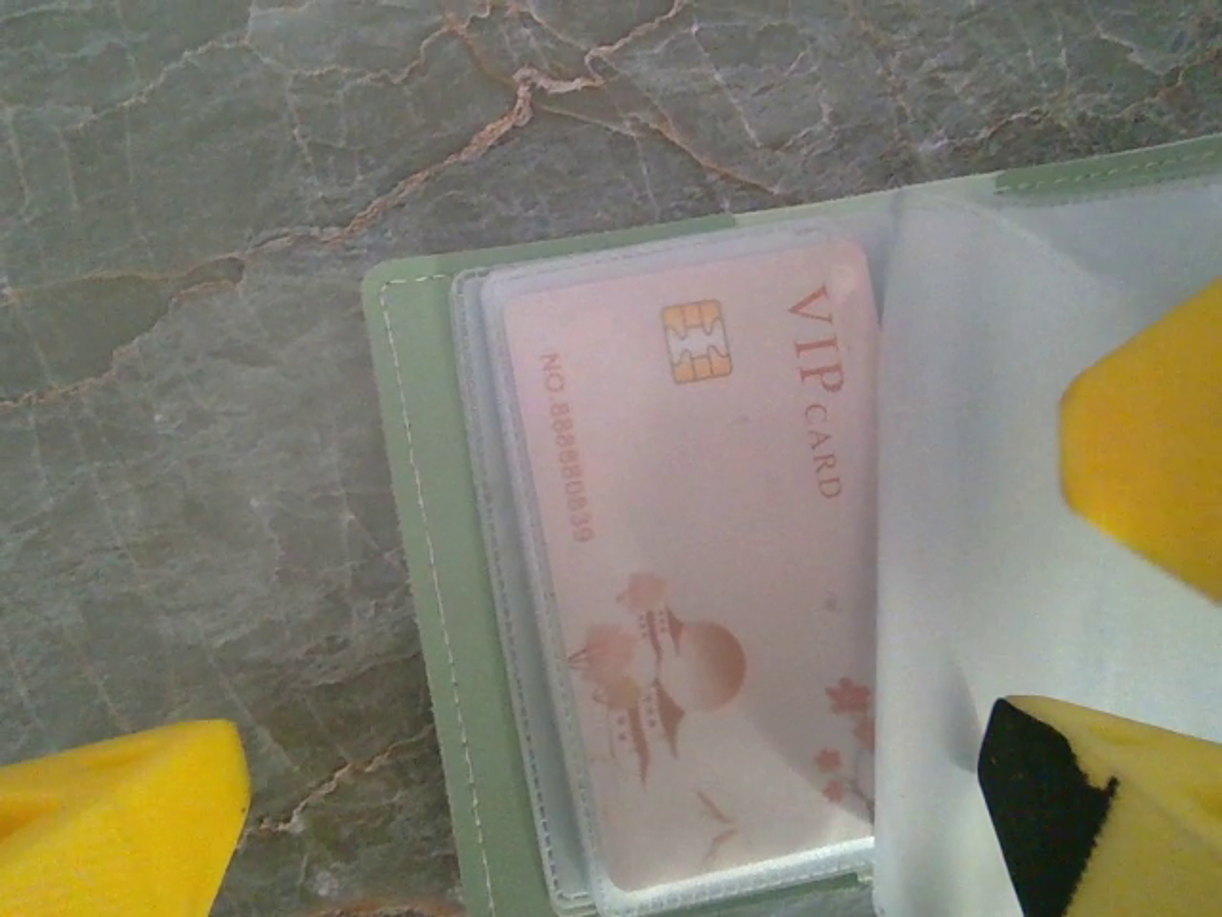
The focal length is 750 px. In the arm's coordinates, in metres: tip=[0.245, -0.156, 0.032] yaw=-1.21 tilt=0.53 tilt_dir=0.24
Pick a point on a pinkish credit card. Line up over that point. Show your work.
Pinkish credit card: pixel (694, 400)
Where the gripper would land: (606, 711)
Offset right in the image ~ 0.014 m
Offset up in the image ~ 0.045 m
Image right, in the arm's axes = (cos(yaw), sin(yaw)) = (cos(-1.21), sin(-1.21)) = (0.353, -0.936)
Image up, in the arm's axes = (-sin(yaw), cos(yaw)) = (0.936, 0.353)
Move = offset right * image right + offset up * image up = 0.014 * (0.353, -0.936) + 0.045 * (0.936, 0.353) = (0.047, 0.003) m
Target = tip + move = (0.245, -0.156) + (0.047, 0.003) = (0.292, -0.153) m
Length of the move = sqrt(0.047**2 + 0.003**2) = 0.047 m
Lined up before moving (within 0.02 m)? 0.047 >= 0.02, so no
